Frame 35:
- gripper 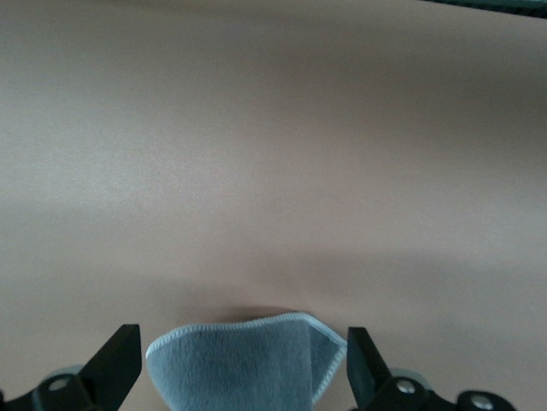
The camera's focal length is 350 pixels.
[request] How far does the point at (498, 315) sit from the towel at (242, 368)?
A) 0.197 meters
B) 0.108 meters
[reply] A
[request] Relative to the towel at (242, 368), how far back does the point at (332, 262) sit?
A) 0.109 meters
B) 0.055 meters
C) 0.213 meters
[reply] B
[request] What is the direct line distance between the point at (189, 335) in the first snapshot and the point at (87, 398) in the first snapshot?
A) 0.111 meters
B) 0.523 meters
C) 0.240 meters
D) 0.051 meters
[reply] A
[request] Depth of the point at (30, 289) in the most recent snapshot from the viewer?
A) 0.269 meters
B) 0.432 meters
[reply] A
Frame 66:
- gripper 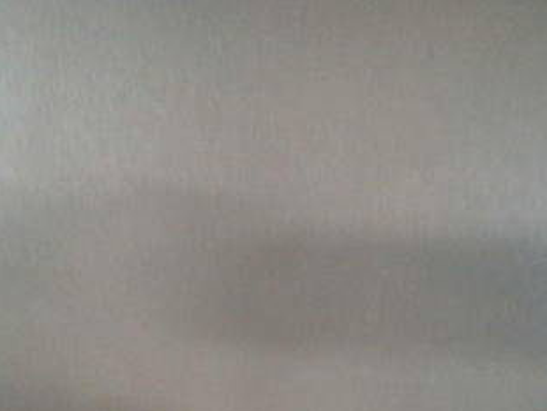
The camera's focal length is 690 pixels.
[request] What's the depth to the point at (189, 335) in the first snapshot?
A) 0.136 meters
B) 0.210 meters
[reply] B
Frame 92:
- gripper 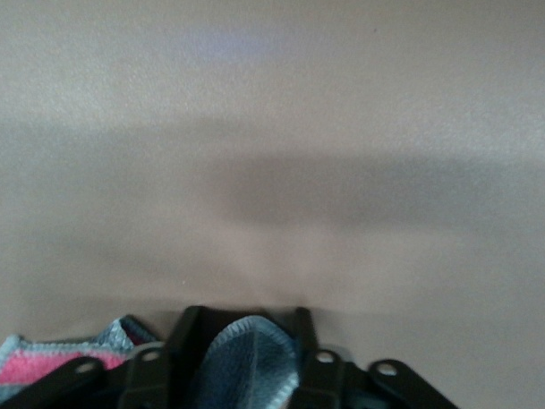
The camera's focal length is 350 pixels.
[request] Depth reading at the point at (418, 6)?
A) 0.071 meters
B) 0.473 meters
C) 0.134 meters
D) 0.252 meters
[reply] C
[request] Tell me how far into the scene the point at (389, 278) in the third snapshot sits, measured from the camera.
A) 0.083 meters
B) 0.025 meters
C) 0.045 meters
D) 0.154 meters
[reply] D
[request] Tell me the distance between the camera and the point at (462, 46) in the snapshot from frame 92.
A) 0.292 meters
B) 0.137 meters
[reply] B
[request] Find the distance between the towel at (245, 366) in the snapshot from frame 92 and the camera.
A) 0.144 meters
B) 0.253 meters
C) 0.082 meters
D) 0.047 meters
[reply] A
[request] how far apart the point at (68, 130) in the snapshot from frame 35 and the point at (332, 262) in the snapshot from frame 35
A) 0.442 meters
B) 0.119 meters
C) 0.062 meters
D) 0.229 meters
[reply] D
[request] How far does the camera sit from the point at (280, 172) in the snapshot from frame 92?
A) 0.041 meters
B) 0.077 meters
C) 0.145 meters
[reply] C
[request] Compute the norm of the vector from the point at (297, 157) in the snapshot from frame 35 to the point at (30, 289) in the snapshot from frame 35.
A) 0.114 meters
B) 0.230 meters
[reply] B
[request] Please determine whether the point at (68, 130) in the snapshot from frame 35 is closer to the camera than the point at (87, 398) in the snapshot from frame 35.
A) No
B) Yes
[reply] A
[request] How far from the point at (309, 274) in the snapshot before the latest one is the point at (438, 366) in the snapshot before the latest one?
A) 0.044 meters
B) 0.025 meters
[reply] A
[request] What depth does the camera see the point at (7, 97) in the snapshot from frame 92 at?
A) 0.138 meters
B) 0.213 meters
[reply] A
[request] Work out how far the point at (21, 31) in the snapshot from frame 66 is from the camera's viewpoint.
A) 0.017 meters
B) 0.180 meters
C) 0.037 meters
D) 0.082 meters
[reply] B
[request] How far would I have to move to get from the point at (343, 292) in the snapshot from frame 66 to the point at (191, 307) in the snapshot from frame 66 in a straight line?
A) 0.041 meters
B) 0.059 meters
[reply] A
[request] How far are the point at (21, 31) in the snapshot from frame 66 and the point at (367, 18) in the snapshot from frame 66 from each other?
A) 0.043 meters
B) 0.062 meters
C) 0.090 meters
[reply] C
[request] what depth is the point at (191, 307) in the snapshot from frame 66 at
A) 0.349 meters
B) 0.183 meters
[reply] B
